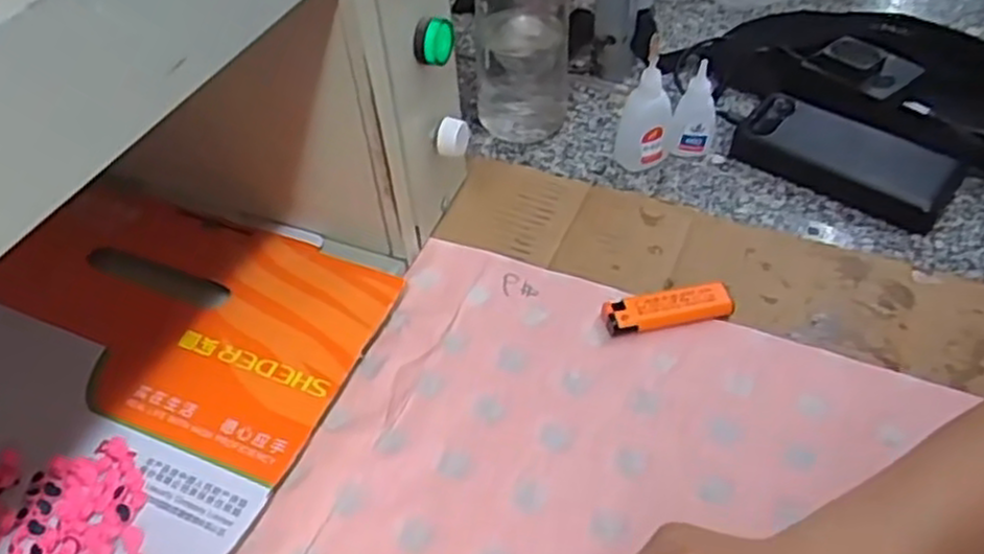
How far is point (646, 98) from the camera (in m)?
0.597
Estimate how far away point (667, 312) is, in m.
0.504
